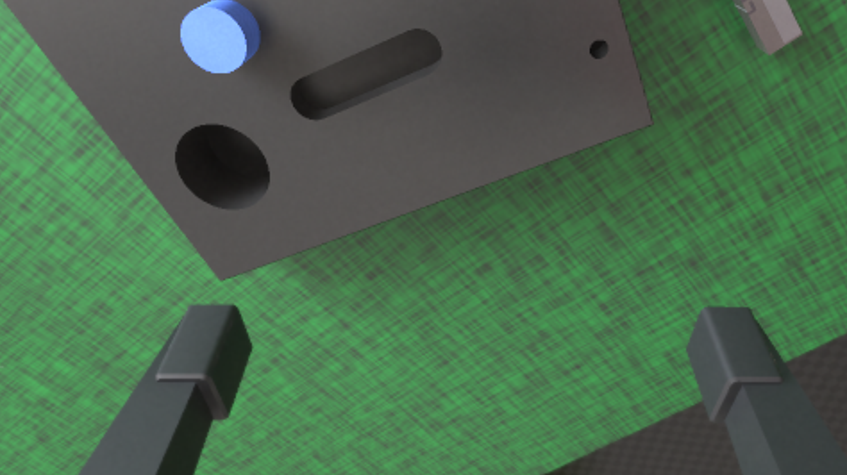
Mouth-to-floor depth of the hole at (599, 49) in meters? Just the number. 0.008
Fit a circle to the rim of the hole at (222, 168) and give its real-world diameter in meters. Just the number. 0.026
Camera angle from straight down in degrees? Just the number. 32
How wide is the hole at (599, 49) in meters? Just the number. 0.005
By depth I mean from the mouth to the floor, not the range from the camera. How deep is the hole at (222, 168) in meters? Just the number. 0.021
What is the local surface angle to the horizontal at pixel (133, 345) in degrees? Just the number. 0
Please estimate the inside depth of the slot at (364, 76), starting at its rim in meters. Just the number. 0.009
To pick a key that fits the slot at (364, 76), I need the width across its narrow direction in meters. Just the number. 0.011
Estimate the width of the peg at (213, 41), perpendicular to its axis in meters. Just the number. 0.015
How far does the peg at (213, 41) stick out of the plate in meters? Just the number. 0.010
